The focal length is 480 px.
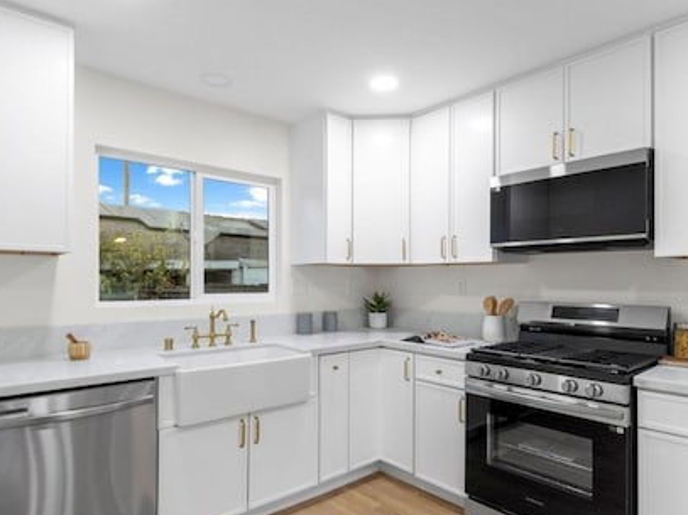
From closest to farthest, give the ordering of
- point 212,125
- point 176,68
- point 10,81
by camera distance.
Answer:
1. point 10,81
2. point 176,68
3. point 212,125

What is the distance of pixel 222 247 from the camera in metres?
3.43

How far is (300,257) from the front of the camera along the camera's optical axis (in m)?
3.59

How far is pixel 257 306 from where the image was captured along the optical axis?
137 inches

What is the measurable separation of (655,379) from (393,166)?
2.13m

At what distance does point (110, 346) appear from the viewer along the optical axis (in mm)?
2771

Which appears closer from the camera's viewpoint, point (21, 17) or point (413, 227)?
point (21, 17)

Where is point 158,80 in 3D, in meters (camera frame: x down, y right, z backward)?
(-1.05, -1.11, -2.92)

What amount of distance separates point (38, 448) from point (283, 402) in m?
1.19

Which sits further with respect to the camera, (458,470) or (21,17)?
(458,470)

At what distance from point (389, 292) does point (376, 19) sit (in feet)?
7.67

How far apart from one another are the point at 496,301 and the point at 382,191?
1108 mm

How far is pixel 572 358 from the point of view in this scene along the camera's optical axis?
7.53 feet

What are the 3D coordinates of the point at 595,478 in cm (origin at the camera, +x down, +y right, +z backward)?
(99, 113, -210)

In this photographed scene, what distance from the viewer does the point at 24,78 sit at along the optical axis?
7.15 feet

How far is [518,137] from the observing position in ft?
9.30

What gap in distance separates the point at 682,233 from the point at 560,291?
2.76 ft

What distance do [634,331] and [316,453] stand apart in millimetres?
1928

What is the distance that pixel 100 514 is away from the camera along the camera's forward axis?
2.05 meters

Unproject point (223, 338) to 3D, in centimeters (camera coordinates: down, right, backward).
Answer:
(55, -80, -318)

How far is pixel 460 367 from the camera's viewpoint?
280cm

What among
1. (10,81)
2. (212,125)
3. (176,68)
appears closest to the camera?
(10,81)

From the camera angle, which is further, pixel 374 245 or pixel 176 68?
pixel 374 245
